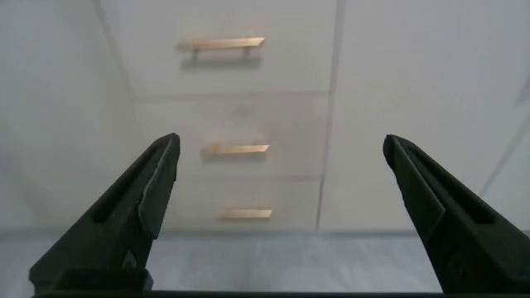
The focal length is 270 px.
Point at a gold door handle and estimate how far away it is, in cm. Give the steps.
Location: (190, 45)
Edges: (177, 45), (262, 43)
Size in the image = √((262 - 177)² + (45 - 43)²) = 85 px
Actual size ≈ 15.0 cm
Depth = focal length × actual size / size in the image = 270 × 15.0 / 85 = 47.6 cm
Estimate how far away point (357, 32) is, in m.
0.455
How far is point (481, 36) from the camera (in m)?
0.453
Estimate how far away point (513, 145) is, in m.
0.605
